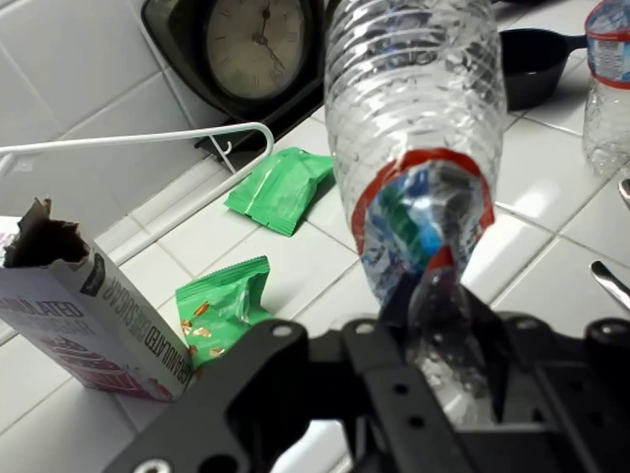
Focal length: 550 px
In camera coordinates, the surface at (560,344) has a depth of 4.7 inches.
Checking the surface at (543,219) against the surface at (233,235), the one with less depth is the surface at (543,219).
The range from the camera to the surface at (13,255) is 12.2 inches.
